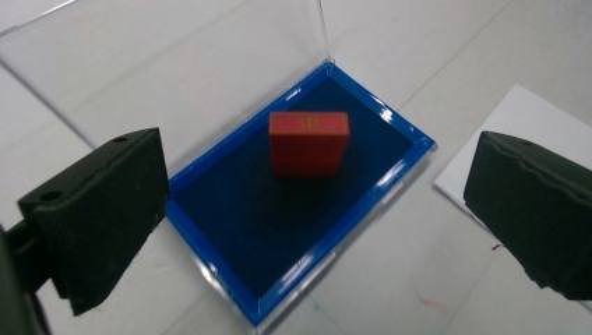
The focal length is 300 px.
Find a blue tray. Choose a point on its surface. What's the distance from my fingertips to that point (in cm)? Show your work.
Where the fingertips would meet: pixel (309, 154), depth ≈ 10.8 cm
Blue tray: pixel (261, 224), depth ≈ 14.8 cm
Forward = object depth - fingertip depth = 14.8 - 10.8 = 4.0 cm
Right of the fingertips ≈ -2.1 cm
Down from the fingertips ≈ 3.2 cm
Total distance = sqrt(forward^2 + right^2 + down^2) = sqrt(4.0^2 + (-2.1)^2 + 3.2^2) = 5.5 cm
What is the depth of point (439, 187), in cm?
17.1
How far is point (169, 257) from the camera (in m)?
0.155
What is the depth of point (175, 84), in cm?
17.6
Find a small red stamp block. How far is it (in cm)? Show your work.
Pixel: (309, 134)
Edges: (271, 144), (345, 144)
Span in the image = 345 - 271 = 74 px
Real span ≈ 3.1 cm
Distance = focal length * real span / span in the image = 300 * 3.1 / 74 = 12.6 cm
